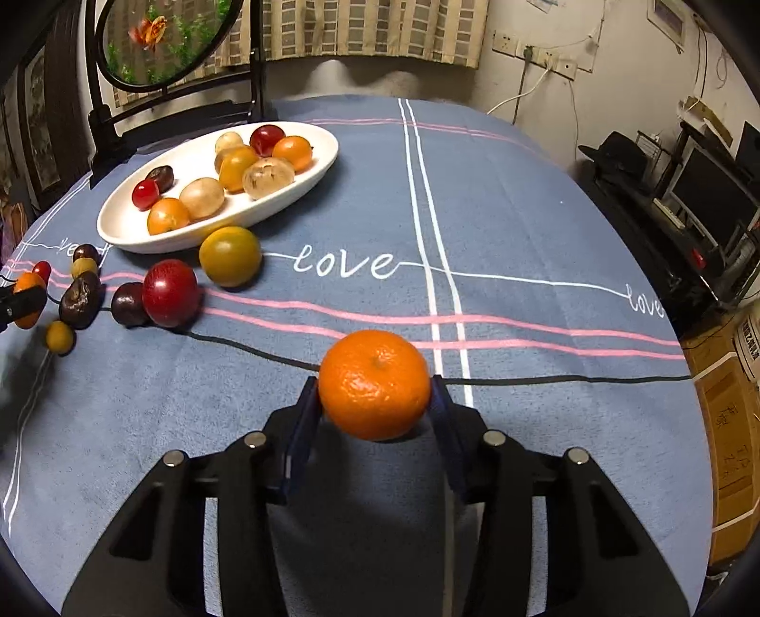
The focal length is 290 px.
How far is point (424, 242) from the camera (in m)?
0.193
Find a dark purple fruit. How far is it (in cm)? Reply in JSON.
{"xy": [128, 311], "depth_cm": 13.5}
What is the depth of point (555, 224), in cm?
21.6
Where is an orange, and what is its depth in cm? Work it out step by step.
Pixel: (373, 373)
Edges: (318, 385), (430, 385)
Apparent size = 430 - 318 = 112 px
Physical size: about 4.3 cm
Distance from the camera = focal length * physical size / apparent size = 290 * 4.3 / 112 = 11.1 cm
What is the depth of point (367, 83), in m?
0.785
